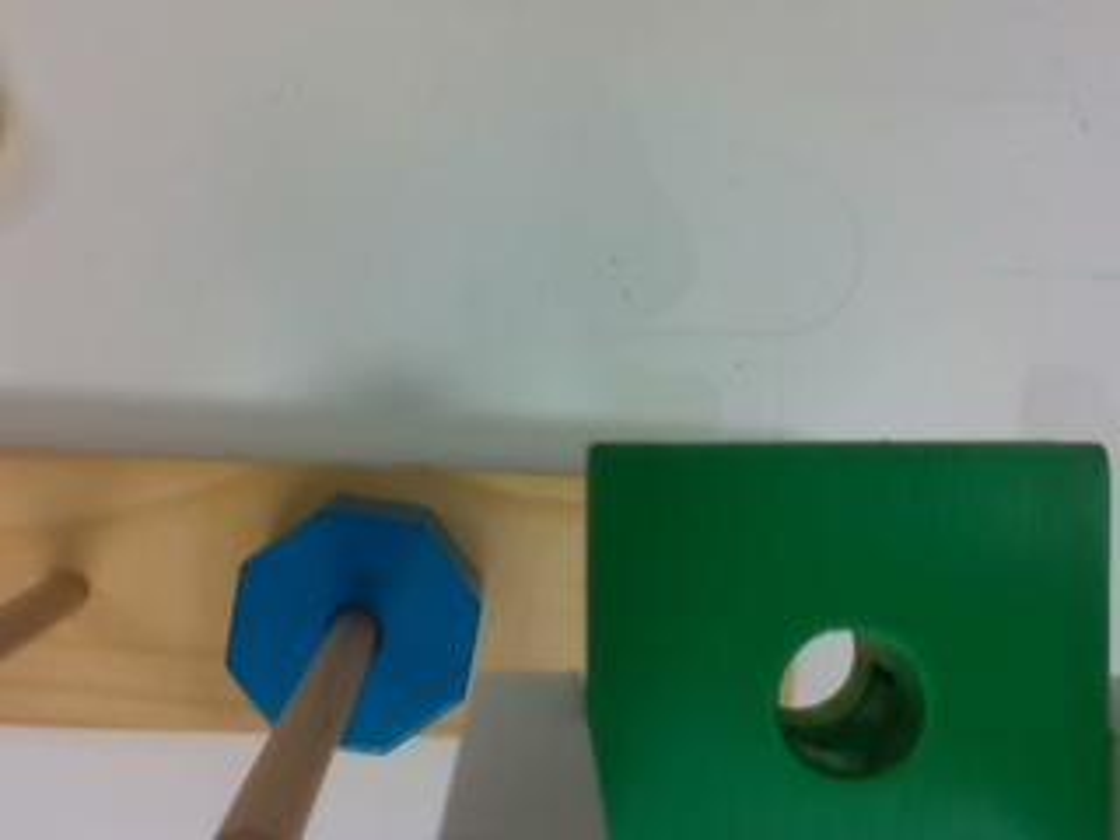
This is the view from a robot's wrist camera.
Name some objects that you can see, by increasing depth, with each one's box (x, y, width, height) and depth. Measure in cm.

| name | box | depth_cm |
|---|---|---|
| blue octagonal block | [228, 497, 252, 255] | 30.7 |
| wooden peg board | [0, 455, 584, 277] | 33.6 |

